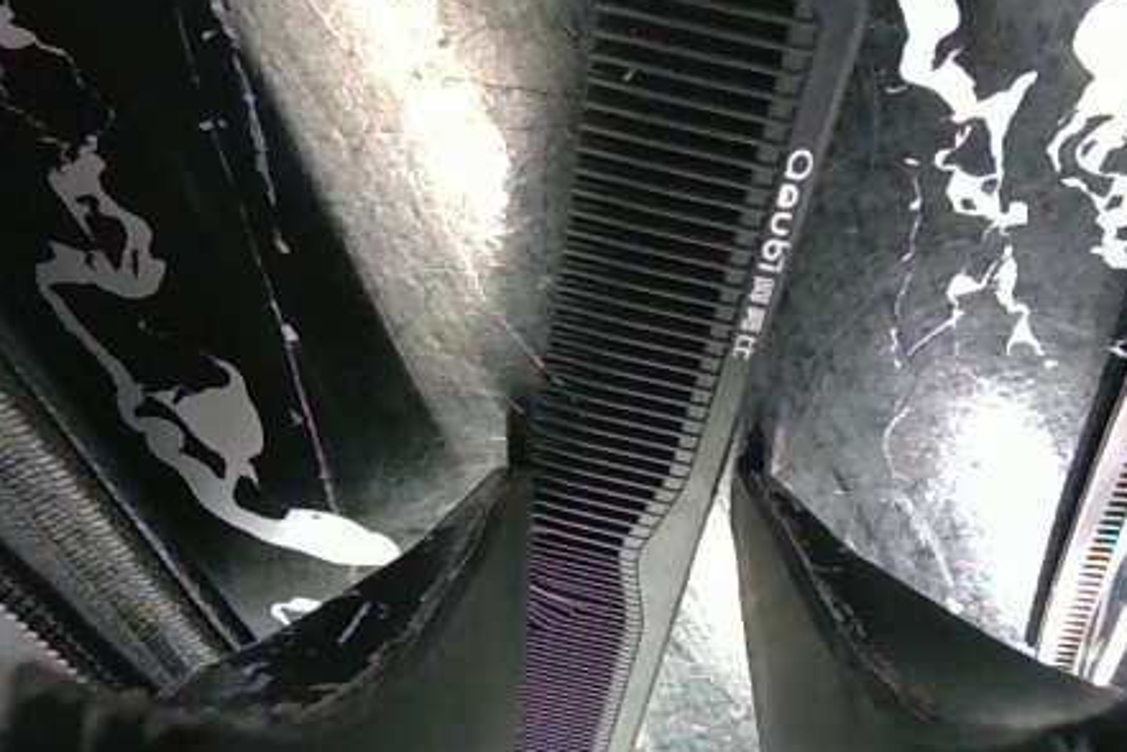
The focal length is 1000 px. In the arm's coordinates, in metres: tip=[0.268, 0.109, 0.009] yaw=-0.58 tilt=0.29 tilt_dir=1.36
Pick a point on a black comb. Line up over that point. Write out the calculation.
Black comb: pixel (721, 54)
Going straight down, the gripper lands at: (628, 486)
Gap right in the picture ≈ 0.011 m
Gap up in the picture ≈ 0.065 m
Picture right, in the arm's axes = (cos(yaw), sin(yaw)) = (cos(-0.58), sin(-0.58)) = (0.836, -0.548)
Picture up, in the arm's axes = (-sin(yaw), cos(yaw)) = (0.548, 0.836)
Move = gap right × picture right + gap up × picture up = 0.011 × (0.836, -0.548) + 0.065 × (0.548, 0.836) = (0.045, 0.048) m
New position = tip + move = (0.268, 0.109) + (0.045, 0.048) = (0.313, 0.157) m
Distance to move = √(0.045² + 0.048²) = 0.066 m
Already lined up (within 0.02 m)? 0.066 ≥ 0.02, so no
